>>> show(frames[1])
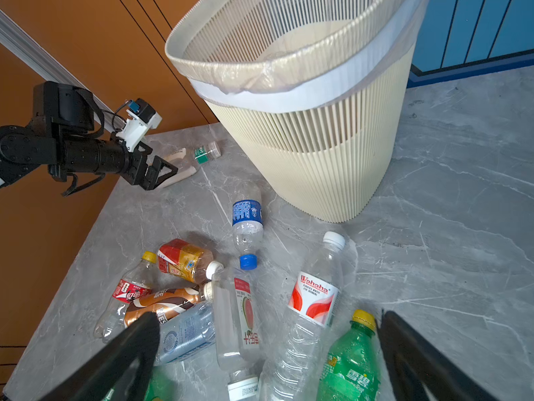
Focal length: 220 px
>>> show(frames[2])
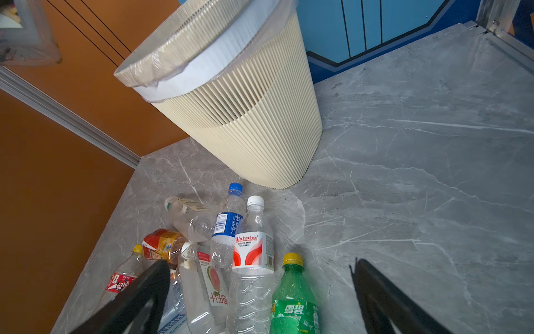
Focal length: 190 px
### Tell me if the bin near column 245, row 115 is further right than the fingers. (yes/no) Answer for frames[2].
No

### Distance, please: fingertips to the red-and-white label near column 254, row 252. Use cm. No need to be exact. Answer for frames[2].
Roughly 21 cm

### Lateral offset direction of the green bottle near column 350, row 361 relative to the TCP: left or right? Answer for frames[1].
Right

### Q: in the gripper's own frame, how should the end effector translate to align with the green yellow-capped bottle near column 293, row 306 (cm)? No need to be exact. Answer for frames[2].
Right 4 cm, then down 16 cm

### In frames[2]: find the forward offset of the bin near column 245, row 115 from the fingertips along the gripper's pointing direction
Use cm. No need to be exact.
Roughly 18 cm

